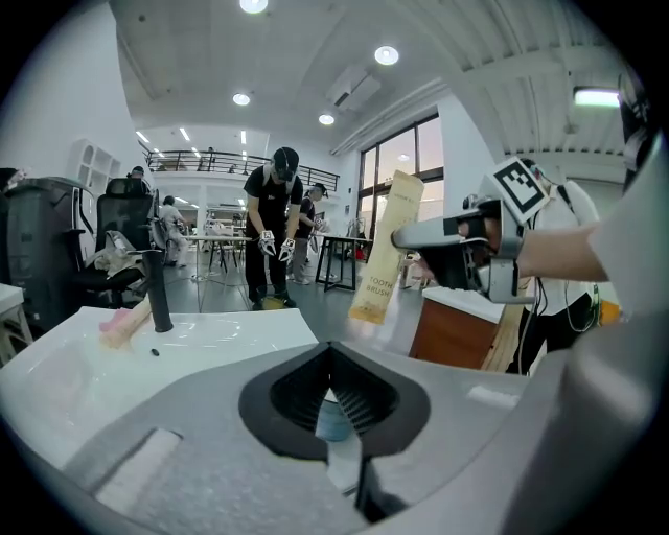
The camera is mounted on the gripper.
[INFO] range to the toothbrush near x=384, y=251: 0.2 m.
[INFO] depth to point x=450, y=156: 2.6 m.
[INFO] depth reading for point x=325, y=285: 2.1 m.
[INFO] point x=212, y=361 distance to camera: 0.2 m.
